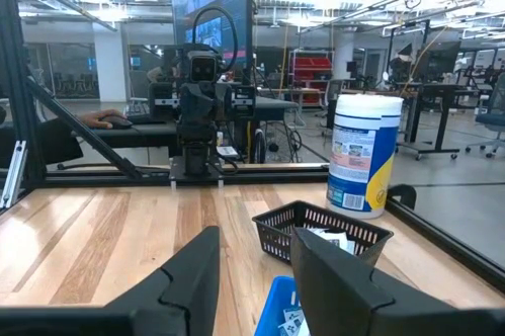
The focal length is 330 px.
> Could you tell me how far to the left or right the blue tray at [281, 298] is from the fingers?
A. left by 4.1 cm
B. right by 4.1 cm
B
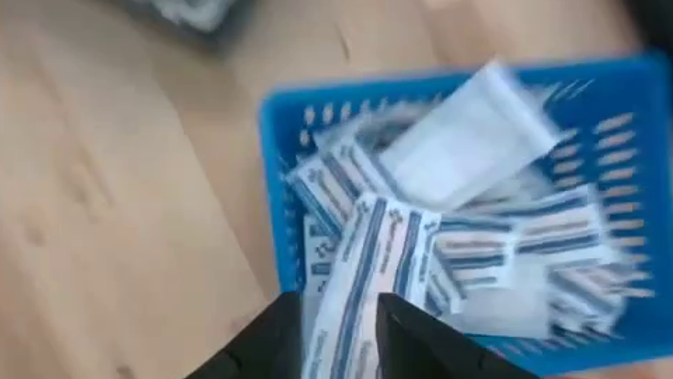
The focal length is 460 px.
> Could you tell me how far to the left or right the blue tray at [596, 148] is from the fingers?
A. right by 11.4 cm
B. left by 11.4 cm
A
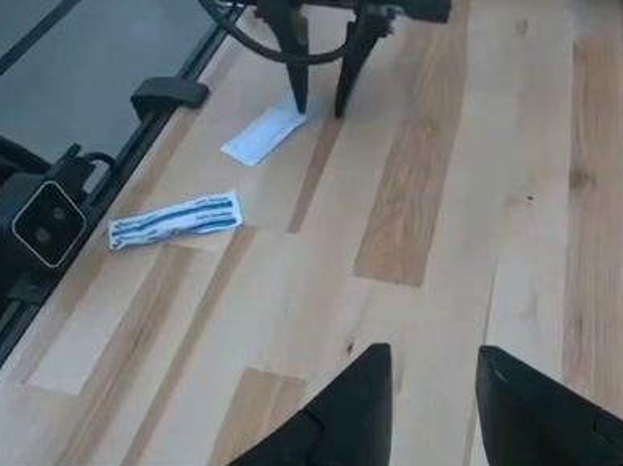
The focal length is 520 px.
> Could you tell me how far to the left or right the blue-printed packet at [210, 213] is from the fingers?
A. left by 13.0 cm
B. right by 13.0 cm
A
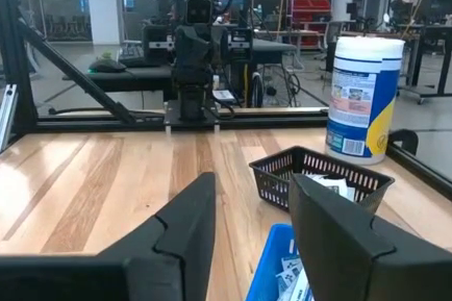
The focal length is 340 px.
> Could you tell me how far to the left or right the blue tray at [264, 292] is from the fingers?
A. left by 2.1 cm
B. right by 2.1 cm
B
